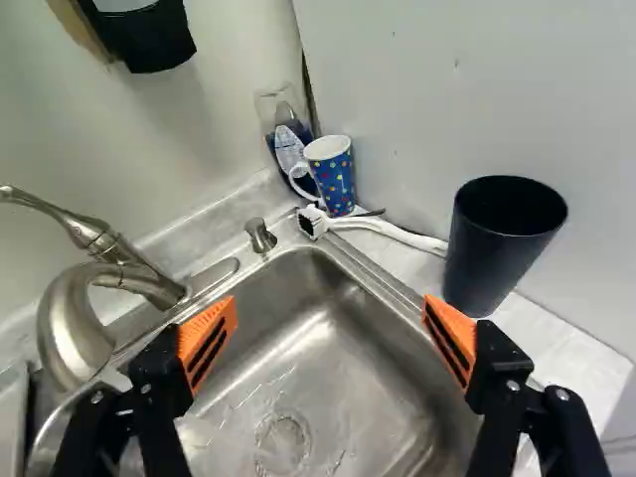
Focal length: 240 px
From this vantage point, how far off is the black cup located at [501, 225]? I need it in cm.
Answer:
26.4 centimetres
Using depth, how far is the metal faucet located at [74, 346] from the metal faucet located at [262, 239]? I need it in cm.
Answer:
32.0 centimetres
